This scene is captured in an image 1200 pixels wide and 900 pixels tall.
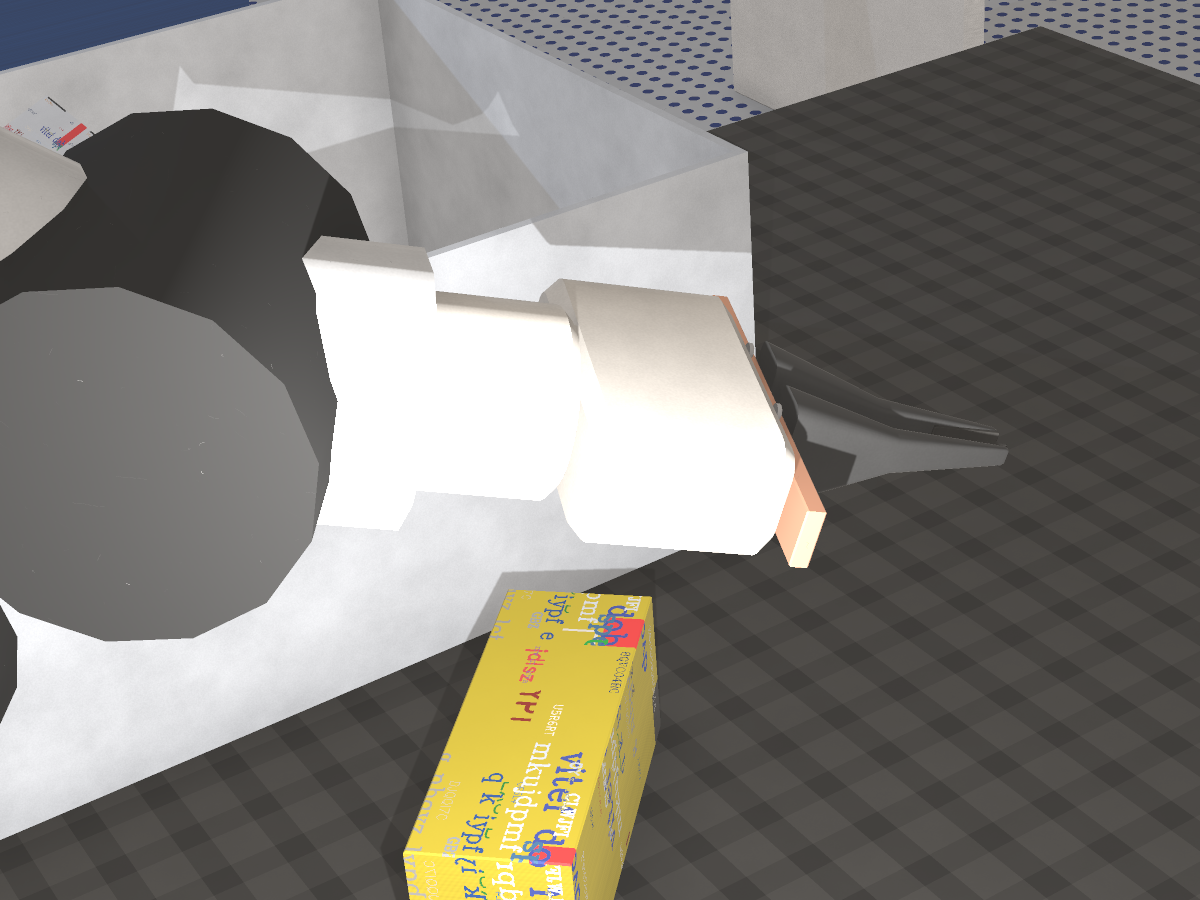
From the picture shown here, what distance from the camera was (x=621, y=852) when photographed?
97.6 centimetres

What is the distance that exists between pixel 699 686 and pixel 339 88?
53.1cm

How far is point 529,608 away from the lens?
1026mm

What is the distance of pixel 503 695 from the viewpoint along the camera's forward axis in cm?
96.8

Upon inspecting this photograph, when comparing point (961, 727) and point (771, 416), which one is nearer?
point (771, 416)

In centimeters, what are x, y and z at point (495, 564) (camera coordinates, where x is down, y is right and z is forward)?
(5.9, -5.4, 113.0)

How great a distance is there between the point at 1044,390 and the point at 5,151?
2.774ft

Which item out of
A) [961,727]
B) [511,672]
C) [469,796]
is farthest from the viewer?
[961,727]

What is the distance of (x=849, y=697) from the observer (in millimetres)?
1076

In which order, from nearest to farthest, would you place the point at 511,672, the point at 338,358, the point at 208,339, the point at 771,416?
the point at 208,339 → the point at 338,358 → the point at 771,416 → the point at 511,672

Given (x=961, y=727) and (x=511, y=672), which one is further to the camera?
(x=961, y=727)

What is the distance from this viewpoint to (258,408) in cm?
55.2

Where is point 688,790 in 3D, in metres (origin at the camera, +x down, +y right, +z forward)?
(0.160, 0.041, 1.023)

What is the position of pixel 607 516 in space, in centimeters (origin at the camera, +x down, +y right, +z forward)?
(1.9, 0.2, 61.3)

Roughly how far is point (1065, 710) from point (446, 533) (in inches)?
12.51

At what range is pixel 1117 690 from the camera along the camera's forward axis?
106.6 centimetres

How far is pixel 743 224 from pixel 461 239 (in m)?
0.337

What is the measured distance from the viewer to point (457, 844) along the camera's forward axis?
884mm

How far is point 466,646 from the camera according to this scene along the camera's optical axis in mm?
1136

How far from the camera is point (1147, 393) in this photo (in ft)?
4.306

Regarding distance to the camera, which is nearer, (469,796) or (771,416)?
(771,416)

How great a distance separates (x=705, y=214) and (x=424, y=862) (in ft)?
1.278

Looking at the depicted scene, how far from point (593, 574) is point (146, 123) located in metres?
0.578
